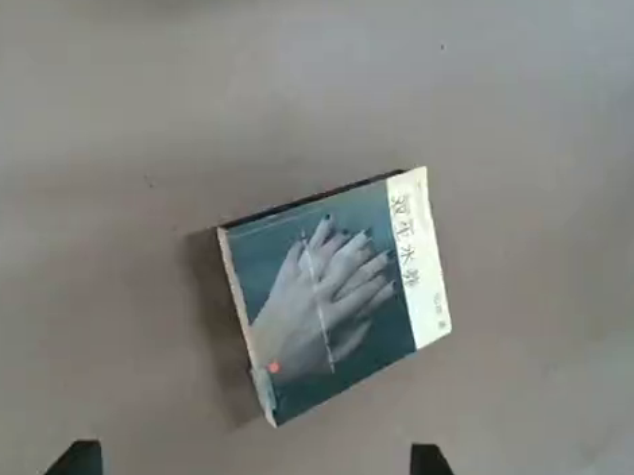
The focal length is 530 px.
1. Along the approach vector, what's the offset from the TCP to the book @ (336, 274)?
28.5cm
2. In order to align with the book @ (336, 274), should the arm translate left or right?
right
